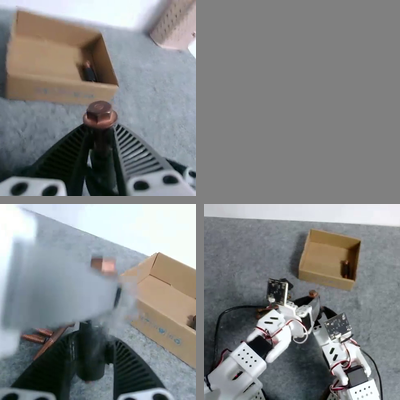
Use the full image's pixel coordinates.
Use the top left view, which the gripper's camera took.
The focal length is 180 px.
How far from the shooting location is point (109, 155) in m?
0.122

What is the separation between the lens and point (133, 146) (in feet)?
0.323

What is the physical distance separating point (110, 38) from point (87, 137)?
0.389 m

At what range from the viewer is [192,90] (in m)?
0.457

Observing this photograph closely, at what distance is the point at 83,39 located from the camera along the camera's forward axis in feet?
1.200

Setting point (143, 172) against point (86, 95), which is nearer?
point (143, 172)

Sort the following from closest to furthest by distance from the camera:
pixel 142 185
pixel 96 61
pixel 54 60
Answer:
pixel 142 185 < pixel 54 60 < pixel 96 61

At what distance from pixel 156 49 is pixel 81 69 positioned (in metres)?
0.289

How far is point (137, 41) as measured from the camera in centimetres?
51.2

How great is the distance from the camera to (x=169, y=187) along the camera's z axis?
71 mm

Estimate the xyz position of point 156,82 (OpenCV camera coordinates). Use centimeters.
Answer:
(13.3, -3.5, 41.6)

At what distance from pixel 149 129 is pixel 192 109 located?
155mm

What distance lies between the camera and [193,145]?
0.332 metres

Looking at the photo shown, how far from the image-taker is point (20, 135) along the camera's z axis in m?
0.222

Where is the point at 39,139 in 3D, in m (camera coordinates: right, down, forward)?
(-0.071, 0.050, 0.227)

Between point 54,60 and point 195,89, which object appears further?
point 195,89

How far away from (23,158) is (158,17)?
1.688 ft
